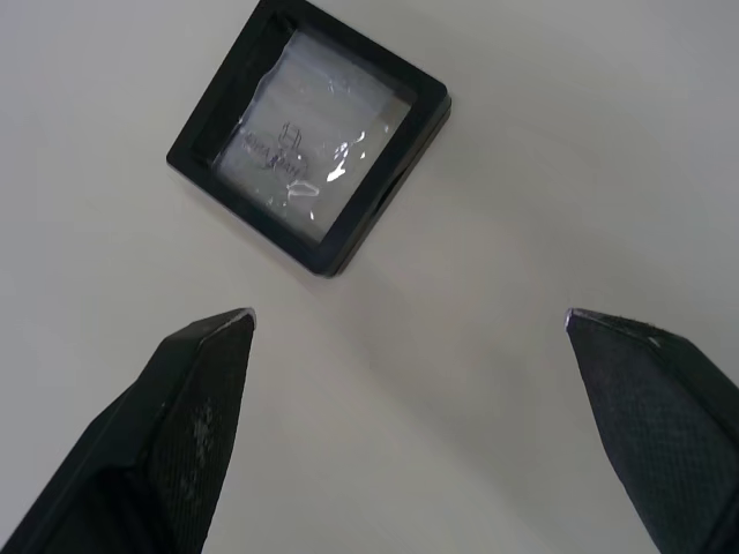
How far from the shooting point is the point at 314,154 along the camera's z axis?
0.155 metres

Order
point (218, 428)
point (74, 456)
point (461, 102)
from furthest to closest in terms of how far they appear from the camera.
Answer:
point (461, 102) > point (218, 428) > point (74, 456)

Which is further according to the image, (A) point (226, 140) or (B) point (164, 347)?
(A) point (226, 140)

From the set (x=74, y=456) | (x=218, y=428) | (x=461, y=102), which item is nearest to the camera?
(x=74, y=456)

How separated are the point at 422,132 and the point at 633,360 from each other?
8.8cm

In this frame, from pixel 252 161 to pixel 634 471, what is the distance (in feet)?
0.454

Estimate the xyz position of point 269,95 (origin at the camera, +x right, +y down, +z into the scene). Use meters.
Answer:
(-0.035, -0.061, 0.158)

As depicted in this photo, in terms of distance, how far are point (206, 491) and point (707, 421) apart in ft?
0.240

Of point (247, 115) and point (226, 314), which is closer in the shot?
point (226, 314)

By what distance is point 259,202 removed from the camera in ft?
0.516

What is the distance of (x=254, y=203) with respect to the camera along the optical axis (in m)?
0.152

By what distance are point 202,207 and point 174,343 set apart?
101mm

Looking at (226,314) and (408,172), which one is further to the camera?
(408,172)

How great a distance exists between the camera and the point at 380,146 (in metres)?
0.150

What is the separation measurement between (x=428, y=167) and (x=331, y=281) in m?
0.048

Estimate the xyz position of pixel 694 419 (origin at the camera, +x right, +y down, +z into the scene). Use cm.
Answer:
(4.5, 2.1, 6.3)

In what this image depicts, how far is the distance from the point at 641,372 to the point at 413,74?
10.3cm

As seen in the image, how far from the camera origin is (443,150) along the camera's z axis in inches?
5.75

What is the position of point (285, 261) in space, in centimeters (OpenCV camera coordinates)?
(-2.9, -0.3, 15.6)

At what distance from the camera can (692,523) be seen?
0.063 meters

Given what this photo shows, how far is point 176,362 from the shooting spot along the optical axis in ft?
0.225

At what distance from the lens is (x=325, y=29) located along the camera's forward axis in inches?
5.62

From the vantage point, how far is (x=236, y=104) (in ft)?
0.505
